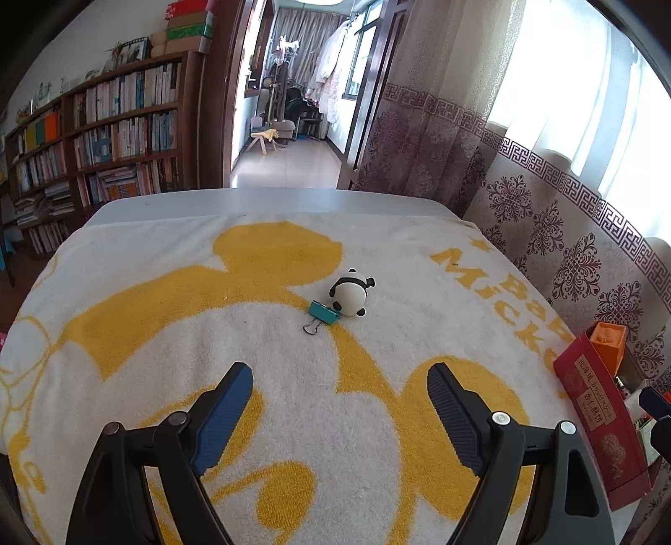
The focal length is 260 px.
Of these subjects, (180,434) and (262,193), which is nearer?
(180,434)

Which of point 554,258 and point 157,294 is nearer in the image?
point 157,294

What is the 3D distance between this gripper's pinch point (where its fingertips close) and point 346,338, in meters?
0.088

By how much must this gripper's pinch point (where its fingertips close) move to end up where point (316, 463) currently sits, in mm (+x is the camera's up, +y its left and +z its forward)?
(-71, 14, 5)

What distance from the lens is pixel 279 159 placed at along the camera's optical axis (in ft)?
9.217

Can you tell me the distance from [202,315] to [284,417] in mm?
115

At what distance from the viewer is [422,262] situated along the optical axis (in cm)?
33.5

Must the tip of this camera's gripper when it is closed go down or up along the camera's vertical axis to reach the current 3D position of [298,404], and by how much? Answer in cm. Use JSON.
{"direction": "down", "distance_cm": 4.1}

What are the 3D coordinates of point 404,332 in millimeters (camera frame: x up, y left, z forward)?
(-35, -61, 235)

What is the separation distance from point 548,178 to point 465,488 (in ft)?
2.132

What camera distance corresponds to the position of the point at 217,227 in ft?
1.021

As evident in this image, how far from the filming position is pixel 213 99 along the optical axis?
91.3 centimetres

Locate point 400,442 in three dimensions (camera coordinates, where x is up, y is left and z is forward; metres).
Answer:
(-0.103, -0.042, 0.154)

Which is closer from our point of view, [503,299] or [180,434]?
[180,434]

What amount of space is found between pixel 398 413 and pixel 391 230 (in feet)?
0.952

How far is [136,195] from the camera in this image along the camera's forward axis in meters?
1.000

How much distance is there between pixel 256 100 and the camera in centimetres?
278.1

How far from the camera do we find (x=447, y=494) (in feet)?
0.409

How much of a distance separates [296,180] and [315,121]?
6.596 feet

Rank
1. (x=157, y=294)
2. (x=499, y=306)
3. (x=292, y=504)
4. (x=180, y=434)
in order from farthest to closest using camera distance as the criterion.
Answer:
(x=499, y=306), (x=157, y=294), (x=292, y=504), (x=180, y=434)

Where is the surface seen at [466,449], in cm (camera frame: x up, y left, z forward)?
(-5.0, -4.1, 6.5)

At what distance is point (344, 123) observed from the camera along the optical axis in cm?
301.2

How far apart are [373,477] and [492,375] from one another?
0.500ft

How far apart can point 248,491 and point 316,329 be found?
0.141 m

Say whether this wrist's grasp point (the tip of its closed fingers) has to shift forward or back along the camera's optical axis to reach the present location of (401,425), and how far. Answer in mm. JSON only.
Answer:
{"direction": "forward", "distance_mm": 35}

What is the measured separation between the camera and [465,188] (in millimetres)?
620

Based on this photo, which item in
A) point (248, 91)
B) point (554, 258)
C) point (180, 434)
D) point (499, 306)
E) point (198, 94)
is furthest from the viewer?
point (248, 91)
